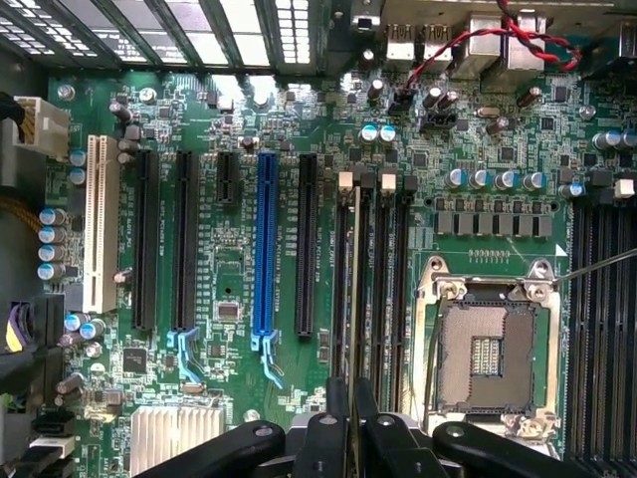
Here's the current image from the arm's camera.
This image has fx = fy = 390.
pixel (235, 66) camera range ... 19.6 cm
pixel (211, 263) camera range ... 20.3 cm
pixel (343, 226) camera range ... 20.2 cm
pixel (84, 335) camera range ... 19.4 cm
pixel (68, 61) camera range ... 19.3 cm
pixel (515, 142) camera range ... 20.5 cm
